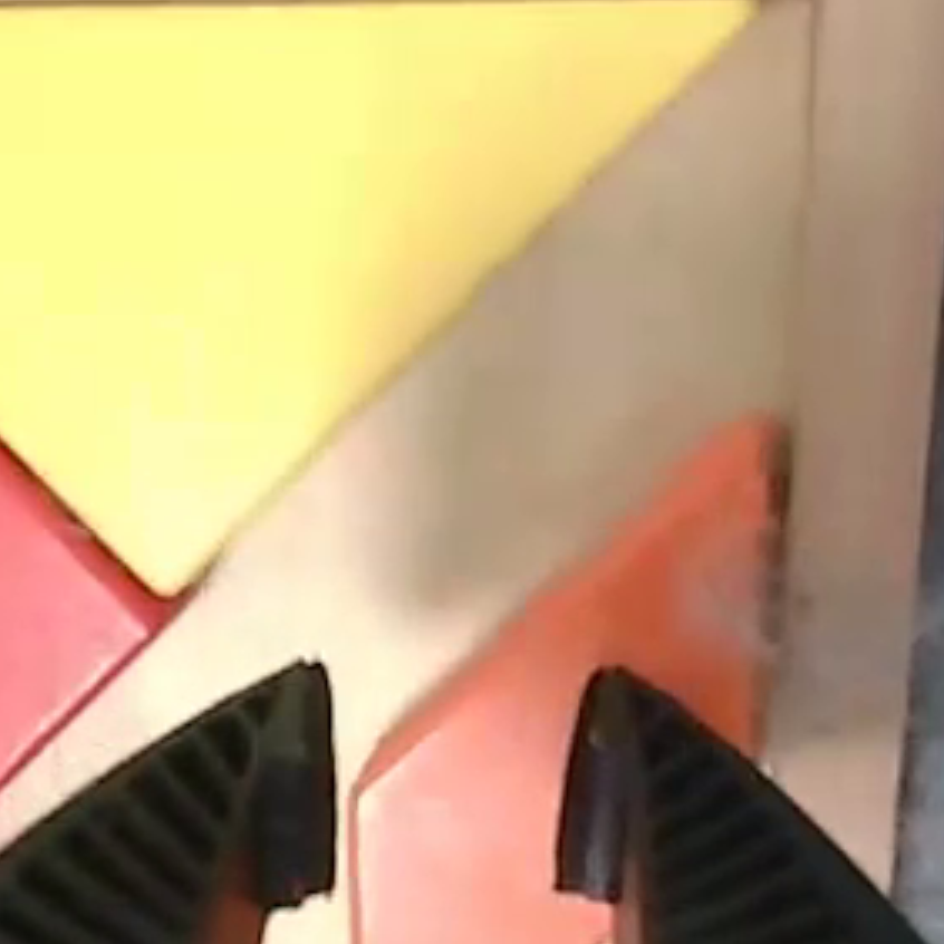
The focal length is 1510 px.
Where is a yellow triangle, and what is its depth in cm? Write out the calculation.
Position in the image: (162, 232)
Edge pixels: (177, 6), (184, 585)
Apparent span = √((184 - 177)² + (585 - 6)²) = 579 px
Real span ≈ 5.3 cm
Depth = focal length · real span / apparent span = 1510 · 5.3 / 579 = 13.8 cm
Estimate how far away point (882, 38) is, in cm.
11.6
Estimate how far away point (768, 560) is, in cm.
13.0
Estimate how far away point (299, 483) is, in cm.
14.0
